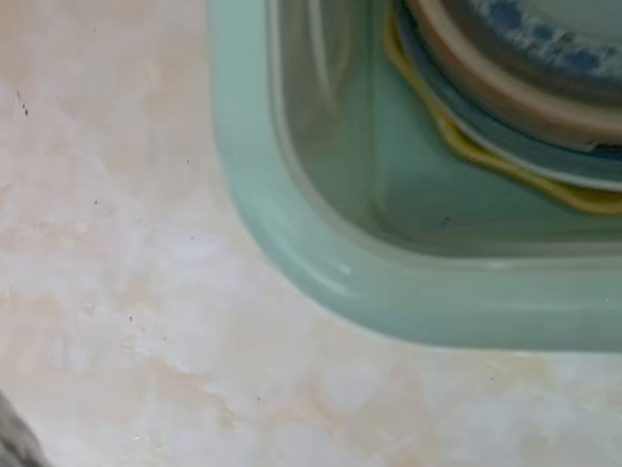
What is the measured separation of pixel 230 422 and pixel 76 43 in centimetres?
20.2

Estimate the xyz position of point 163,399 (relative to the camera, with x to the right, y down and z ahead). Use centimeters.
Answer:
(-7.5, 7.9, 31.8)

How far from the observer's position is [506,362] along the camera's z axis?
12.02 inches

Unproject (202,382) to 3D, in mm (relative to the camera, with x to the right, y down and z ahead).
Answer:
(-54, 69, 317)

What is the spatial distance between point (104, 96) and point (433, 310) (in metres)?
0.261

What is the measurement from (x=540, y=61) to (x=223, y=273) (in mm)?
149

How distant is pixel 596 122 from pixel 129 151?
0.646 feet

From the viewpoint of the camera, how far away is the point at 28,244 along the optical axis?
0.331 meters

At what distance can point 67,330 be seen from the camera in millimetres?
325

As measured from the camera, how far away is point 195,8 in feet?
1.084

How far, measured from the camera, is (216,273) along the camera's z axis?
32.0 centimetres

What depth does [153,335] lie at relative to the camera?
0.321m

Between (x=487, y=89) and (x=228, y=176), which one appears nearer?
(x=228, y=176)

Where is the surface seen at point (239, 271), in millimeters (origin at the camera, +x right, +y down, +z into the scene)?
(-36, 17, 319)

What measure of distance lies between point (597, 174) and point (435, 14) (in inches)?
3.05

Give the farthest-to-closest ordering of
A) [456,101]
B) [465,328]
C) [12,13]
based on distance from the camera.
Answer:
[12,13]
[456,101]
[465,328]

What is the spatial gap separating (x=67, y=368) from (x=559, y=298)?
10.70 inches

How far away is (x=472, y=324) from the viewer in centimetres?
11.8

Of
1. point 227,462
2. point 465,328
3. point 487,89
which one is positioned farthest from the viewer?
point 227,462

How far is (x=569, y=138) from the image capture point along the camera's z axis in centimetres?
25.4

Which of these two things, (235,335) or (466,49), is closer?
(466,49)

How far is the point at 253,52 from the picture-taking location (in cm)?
12.6
